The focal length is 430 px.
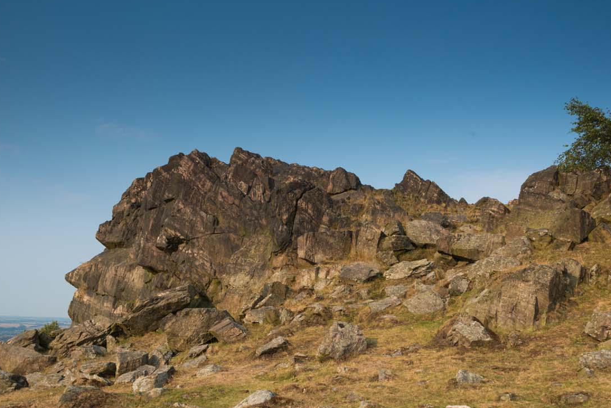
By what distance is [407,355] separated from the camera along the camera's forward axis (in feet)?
84.5

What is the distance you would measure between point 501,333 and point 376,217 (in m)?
25.1

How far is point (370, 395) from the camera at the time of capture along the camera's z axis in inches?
769

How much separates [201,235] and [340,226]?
1658 cm

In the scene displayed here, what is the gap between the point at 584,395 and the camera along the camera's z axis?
56.6 ft

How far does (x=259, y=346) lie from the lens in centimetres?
3133

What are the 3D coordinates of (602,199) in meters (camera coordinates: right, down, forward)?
(28.10, -0.28, 43.78)

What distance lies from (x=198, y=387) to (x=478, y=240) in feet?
91.3

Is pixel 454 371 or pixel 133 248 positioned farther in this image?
pixel 133 248

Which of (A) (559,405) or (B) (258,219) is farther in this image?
(B) (258,219)

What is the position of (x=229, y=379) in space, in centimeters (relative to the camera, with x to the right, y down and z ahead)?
(-455, 1043, 2479)

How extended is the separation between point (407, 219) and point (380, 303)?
54.2ft

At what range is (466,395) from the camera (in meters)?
18.7

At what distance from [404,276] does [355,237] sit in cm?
856

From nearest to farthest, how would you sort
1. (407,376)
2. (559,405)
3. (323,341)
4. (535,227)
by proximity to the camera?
(559,405), (407,376), (323,341), (535,227)

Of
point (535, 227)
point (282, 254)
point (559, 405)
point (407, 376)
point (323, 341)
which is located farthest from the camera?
point (282, 254)

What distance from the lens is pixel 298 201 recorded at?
2056 inches

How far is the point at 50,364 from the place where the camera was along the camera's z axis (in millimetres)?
32635

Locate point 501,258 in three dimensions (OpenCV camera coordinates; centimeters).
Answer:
(1536, 443, 3543)

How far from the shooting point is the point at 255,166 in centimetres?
5700

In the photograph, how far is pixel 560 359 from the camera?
2233cm

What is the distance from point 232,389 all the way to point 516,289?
18711 millimetres
